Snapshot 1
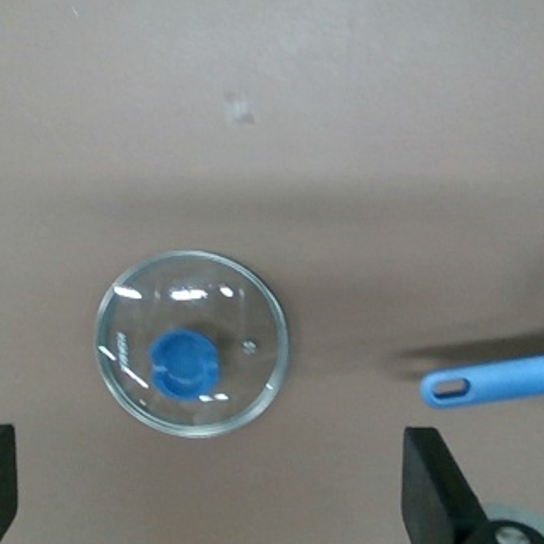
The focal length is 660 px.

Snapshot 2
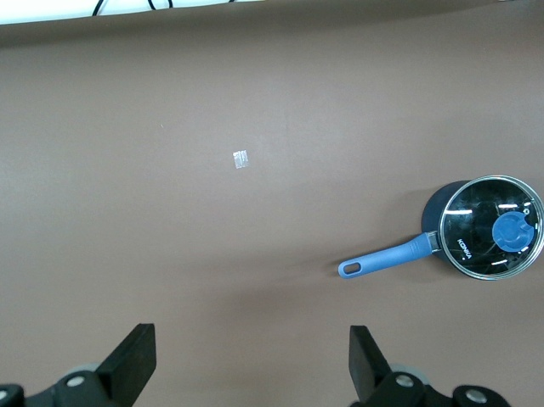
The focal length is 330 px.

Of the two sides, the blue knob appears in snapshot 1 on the left.
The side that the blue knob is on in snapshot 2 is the right.
